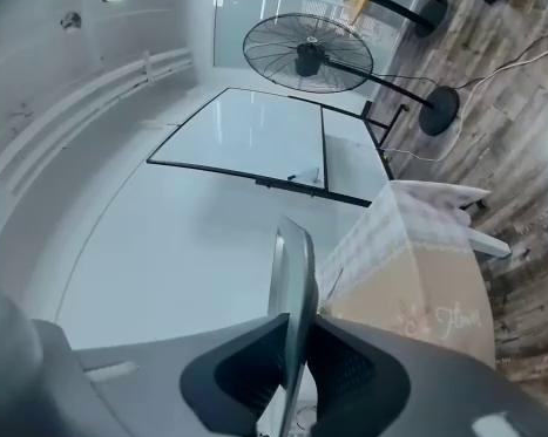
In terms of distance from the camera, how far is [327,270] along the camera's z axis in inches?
29.67

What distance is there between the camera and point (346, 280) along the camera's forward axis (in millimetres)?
535

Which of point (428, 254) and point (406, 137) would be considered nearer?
point (428, 254)

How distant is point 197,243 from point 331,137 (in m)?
1.568

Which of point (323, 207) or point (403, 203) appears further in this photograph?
point (323, 207)

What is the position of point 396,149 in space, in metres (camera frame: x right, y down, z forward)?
(1.158, -0.700, 1.422)

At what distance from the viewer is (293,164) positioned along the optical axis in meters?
0.847

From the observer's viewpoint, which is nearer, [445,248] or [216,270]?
[445,248]

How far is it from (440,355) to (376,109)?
274.0cm

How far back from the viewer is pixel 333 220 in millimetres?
1060

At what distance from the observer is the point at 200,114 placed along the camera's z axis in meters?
1.090

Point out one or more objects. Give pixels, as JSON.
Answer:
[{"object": "tray", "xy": [293, 286]}]

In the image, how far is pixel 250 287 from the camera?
0.790m

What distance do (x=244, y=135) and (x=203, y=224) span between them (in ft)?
1.781

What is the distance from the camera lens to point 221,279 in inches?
31.60

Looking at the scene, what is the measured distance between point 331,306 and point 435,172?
1157 mm

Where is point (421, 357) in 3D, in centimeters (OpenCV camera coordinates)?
(5.4, 5.3, 4.1)

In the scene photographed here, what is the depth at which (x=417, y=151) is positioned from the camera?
44.16 inches
